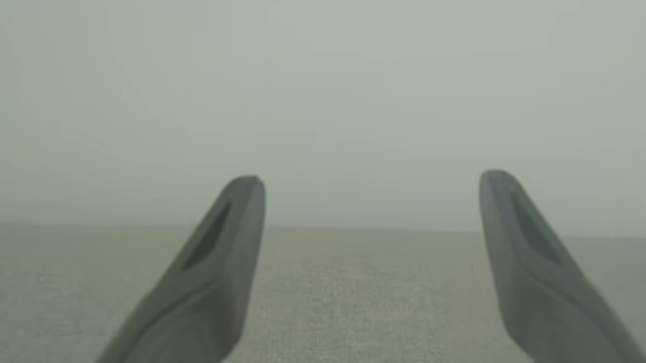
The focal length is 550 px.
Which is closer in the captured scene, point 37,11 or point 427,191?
point 37,11

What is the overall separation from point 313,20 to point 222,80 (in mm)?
115

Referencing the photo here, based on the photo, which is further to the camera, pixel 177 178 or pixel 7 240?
pixel 177 178

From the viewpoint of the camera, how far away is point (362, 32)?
0.565 metres

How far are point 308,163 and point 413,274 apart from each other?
0.843 feet

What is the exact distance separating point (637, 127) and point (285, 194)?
16.92 inches

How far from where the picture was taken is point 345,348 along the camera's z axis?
32.6 centimetres

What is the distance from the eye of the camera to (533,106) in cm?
60.0

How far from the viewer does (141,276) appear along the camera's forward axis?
0.394 m

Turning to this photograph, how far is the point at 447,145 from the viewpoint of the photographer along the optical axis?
61.9 centimetres

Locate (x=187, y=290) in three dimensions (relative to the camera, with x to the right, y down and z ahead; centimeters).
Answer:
(-1.8, 1.5, 7.8)

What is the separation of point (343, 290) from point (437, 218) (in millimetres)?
307

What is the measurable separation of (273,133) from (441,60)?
201 millimetres

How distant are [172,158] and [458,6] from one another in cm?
35.1

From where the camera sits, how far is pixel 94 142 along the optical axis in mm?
617

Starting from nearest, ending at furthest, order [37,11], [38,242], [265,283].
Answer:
[265,283] < [38,242] < [37,11]

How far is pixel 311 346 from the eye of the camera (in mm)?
326

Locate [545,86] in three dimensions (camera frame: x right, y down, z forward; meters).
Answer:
(0.253, -0.110, 0.591)

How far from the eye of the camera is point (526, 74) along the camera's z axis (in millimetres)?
585

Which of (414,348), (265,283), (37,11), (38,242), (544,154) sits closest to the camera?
(414,348)

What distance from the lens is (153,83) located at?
58.9 cm

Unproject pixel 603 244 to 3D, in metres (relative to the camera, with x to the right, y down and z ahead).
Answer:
(0.247, 0.056, 0.458)
